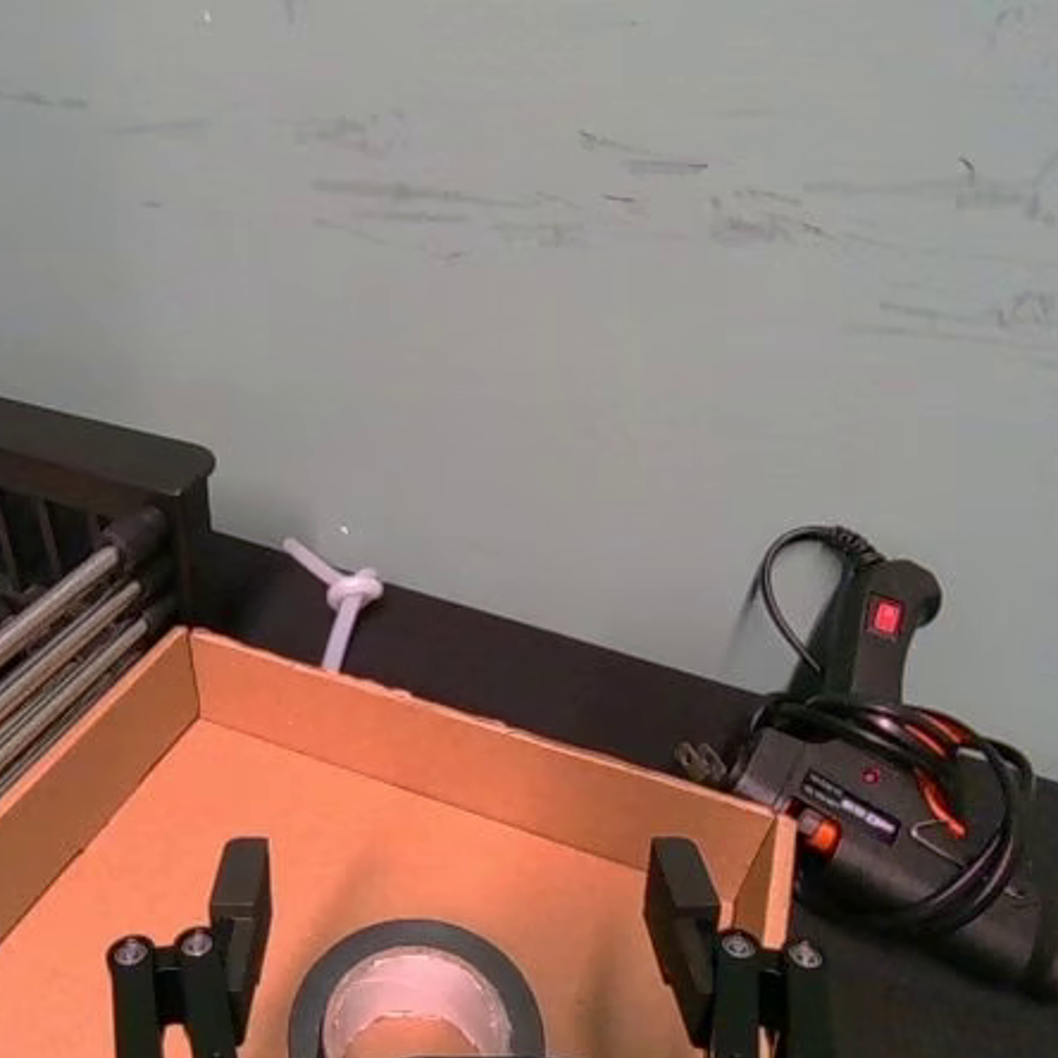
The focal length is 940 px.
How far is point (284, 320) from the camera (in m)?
0.370
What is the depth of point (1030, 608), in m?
0.305
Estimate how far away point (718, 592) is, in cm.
35.0
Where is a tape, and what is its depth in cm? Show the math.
Location: (413, 966)
Edge pixels: (292, 1008), (526, 982)
Span in the image = √((526 - 292)² + (1008 - 982)²) = 235 px
Real span ≈ 5.7 cm
Distance = focal length · real span / span in the image = 940 · 5.7 / 235 = 22.8 cm
